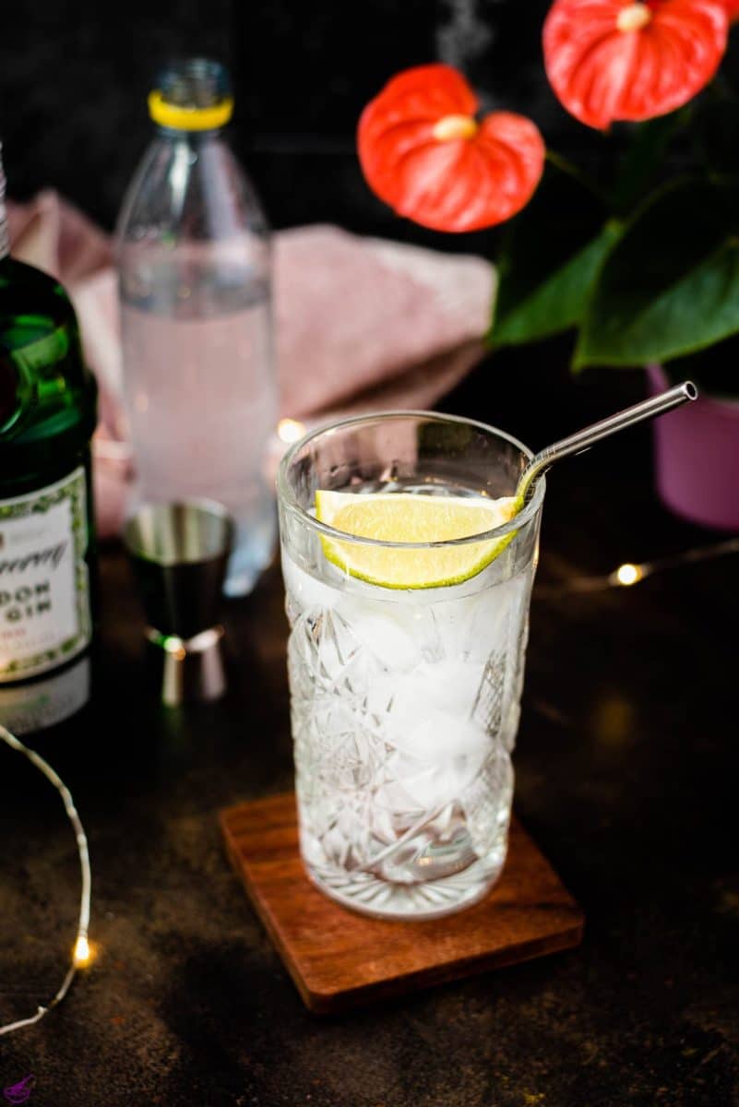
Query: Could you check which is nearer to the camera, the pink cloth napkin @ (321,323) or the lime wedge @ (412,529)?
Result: The lime wedge.
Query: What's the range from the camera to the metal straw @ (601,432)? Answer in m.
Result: 0.615 metres.
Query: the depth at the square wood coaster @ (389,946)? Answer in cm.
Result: 66.1 centimetres.
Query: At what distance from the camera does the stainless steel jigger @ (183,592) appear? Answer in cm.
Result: 76.4 centimetres.
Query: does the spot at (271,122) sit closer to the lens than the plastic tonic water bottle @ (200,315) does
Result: No.
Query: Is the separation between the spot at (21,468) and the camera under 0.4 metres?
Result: No.
